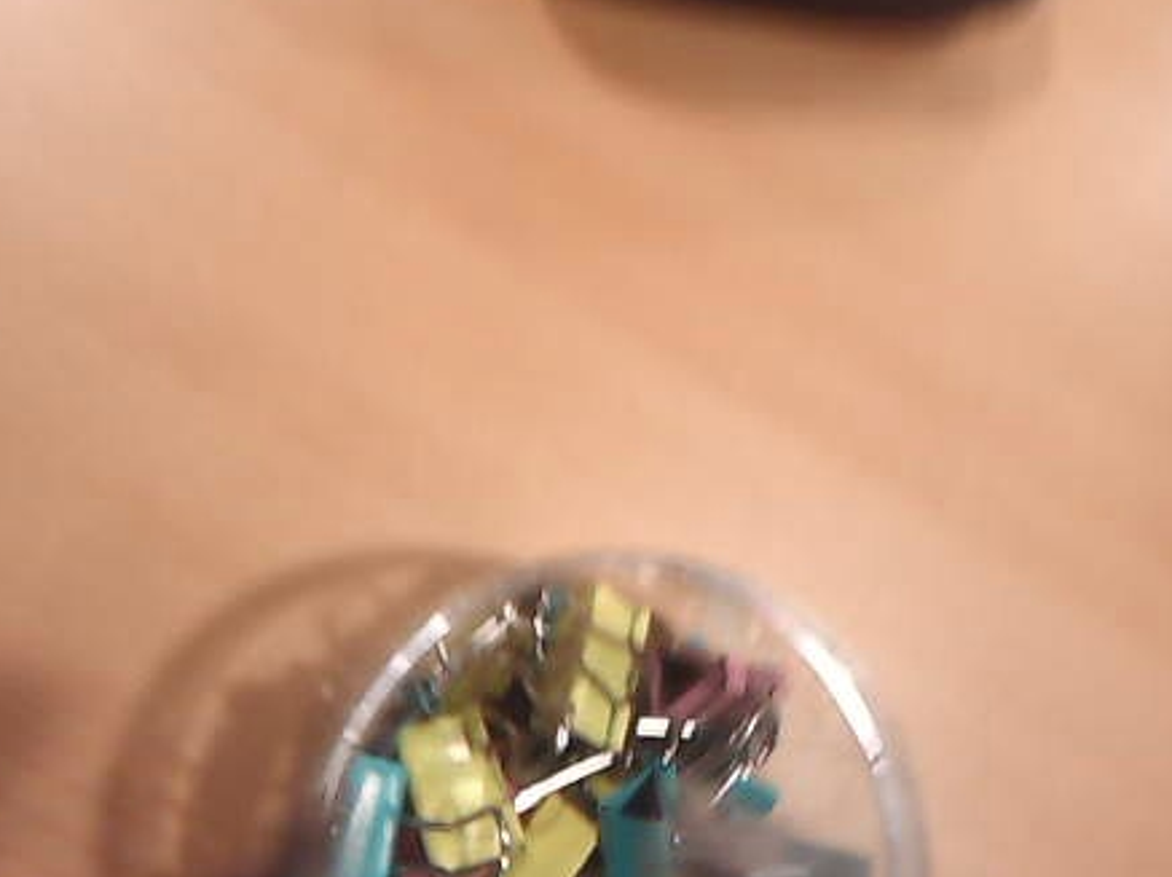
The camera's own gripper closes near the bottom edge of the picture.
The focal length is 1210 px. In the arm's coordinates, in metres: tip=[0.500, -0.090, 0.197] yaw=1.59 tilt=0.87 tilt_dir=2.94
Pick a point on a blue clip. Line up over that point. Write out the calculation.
Blue clip: at (639, 811)
Spot straight below the gripper: (385, 806)
Gap right in the image ≈ 0.043 m
Gap up in the image ≈ 0.000 m
Image right, in the arm's axes = (cos(yaw), sin(yaw)) = (cos(1.59), sin(1.59)) = (-0.019, 1.000)
Image up, in the arm's axes = (-sin(yaw), cos(yaw)) = (-1.000, -0.019)
Move = gap right × image right + gap up × image up = 0.043 × (-0.019, 1.000) + 0.000 × (-1.000, -0.019) = (-0.001, 0.043) m
New position = tip + move = (0.500, -0.090) + (-0.001, 0.043) = (0.499, -0.047) m
Length of the move = √((-0.001)² + 0.043²) = 0.043 m
Lined up before the move (within 0.02 m)? 0.043 ≥ 0.02, so no
